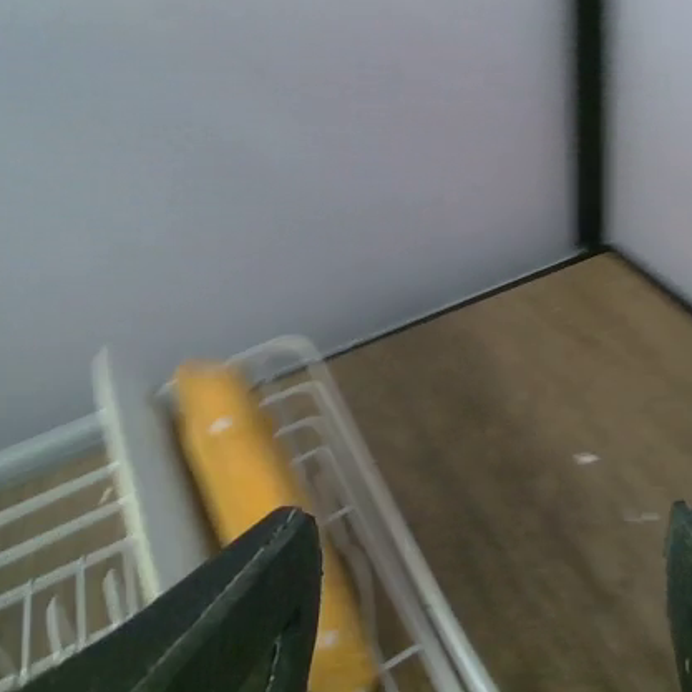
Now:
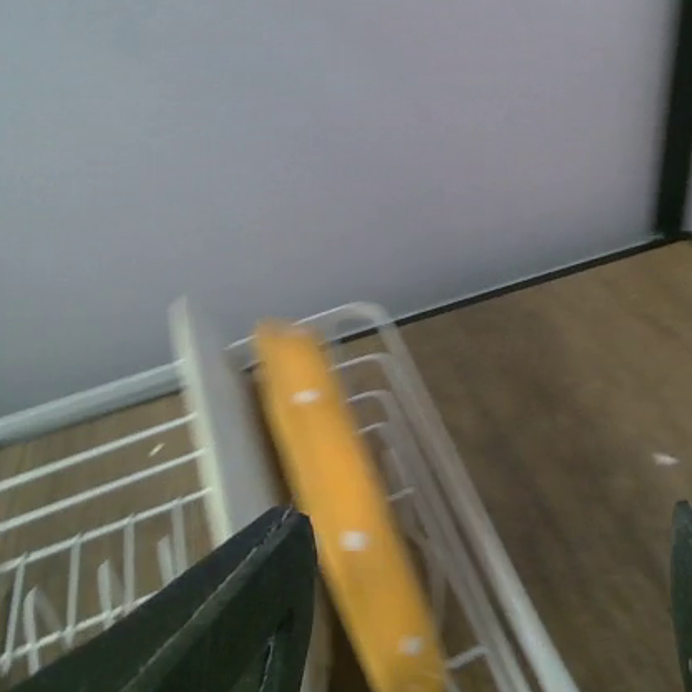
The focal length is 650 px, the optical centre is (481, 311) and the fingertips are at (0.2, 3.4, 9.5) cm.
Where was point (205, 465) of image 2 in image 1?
[129, 512]
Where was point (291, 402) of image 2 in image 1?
[207, 436]
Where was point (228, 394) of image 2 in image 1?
[149, 438]
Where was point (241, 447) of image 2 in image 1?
[165, 490]
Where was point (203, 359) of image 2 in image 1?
[122, 406]
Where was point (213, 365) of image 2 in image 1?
[133, 412]
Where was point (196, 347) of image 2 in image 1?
[116, 396]
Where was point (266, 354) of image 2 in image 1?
[182, 394]
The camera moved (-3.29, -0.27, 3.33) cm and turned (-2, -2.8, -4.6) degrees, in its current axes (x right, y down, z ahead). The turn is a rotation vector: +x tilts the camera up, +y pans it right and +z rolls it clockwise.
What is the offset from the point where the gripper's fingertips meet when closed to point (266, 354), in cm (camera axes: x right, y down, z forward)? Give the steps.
In image 1: (182, 394)
Lens distortion: small
Without the rotation = (182, 394) rotated by (2, 2.8, 4.6) degrees = (216, 347)
Parallax in x = 216 − 266 = -50 px
Pixels from centre = 216 − 481 = -265 px
Depth = (focal length × move right − pixels from centre × move ahead) ÷ parallax = (650 × (-3.29) − (-265) × 3.33) ÷ (-50) = (-2138.5 − (-882.45)) ÷ (-50) = -1256.05 ÷ (-50) = 25.1 cm
Right of the camera = (x − centre x) × depth ÷ focal length = (266 − 481) × 25.1 ÷ 650 = -8.3 cm
Down from the camera = (y − centre y) × depth ÷ focal length = (354 − 311) × 25.1 ÷ 650 = 1.7 cm
From the fingertips = (right, down, depth) − fingertips = (-8.3, 1.7, 25.1) − (0.2, 3.4, 9.5) = (-8.5, -1.7, 15.6) cm
Between the fingers? no
